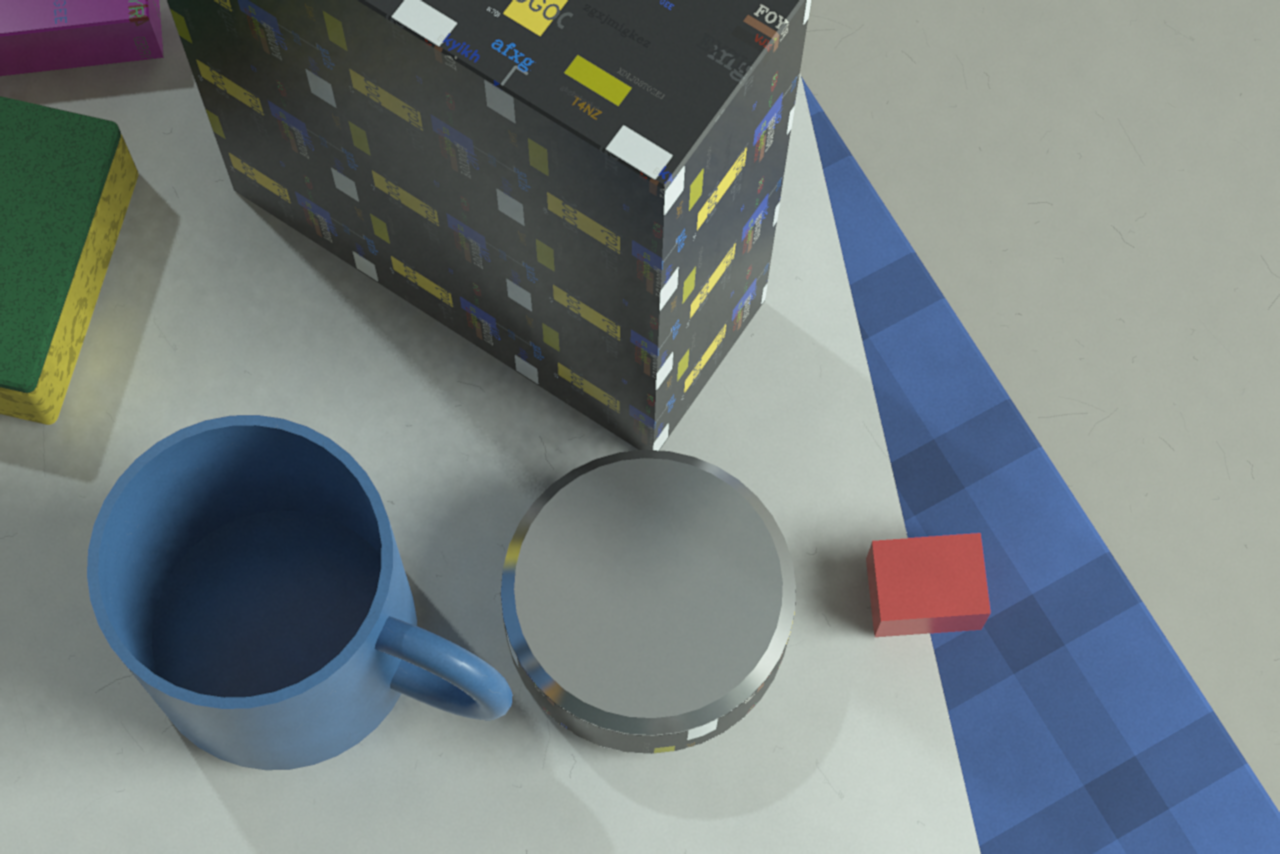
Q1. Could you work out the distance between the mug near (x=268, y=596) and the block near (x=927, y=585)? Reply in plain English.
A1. About 7.7 inches, straight-line.

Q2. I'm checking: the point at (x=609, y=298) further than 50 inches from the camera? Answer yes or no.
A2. No

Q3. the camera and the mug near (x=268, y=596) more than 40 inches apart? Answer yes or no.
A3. No

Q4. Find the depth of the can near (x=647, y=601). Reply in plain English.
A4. 27.6 inches, roughly.

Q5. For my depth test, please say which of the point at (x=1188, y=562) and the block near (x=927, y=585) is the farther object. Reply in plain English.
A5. It's the point at (x=1188, y=562).

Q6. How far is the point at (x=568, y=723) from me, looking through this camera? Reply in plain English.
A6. Around 28.0 inches.

